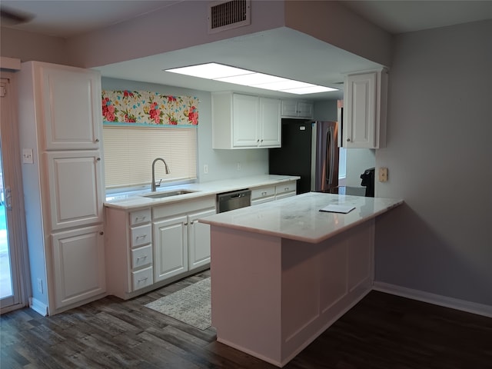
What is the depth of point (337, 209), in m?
3.09
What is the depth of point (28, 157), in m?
3.19
